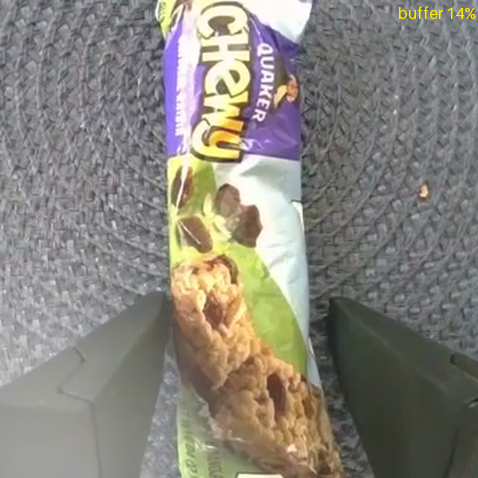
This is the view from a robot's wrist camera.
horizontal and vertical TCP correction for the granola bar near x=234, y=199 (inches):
0.2 left; 1.2 up
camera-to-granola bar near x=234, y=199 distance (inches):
3.8
